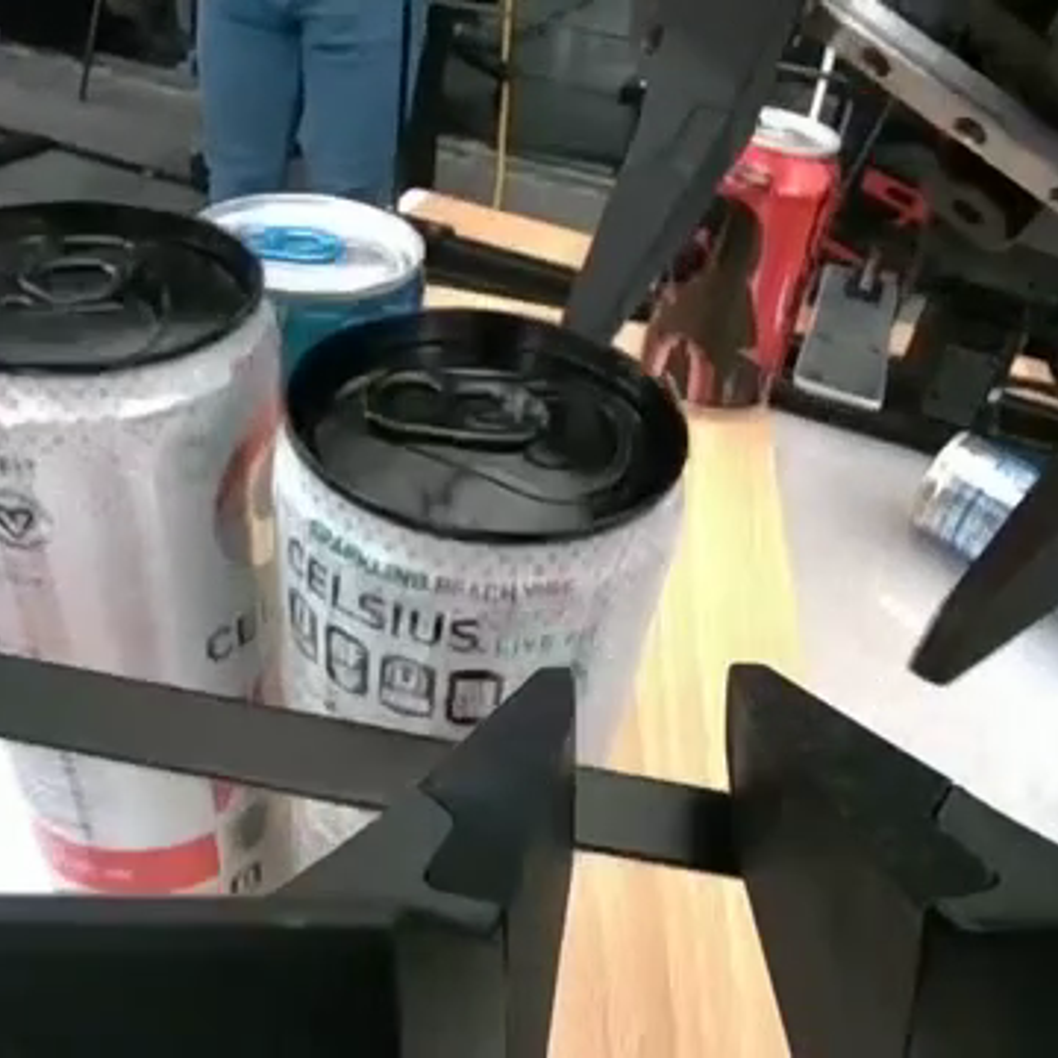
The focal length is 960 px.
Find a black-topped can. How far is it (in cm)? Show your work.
Pixel: (477, 465)
Edge pixels: (278, 491), (669, 560)
Size in the image = √((669 − 278)² + (560 − 491)²) = 397 px
Real size ≈ 4.9 cm
Distance from the camera = focal length × real size / size in the image = 960 × 4.9 / 397 = 11.8 cm
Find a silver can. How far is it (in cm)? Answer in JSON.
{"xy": [72, 336], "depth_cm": 12.8}
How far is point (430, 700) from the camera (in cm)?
11.6
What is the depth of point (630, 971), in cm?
22.9
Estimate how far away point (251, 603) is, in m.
0.163
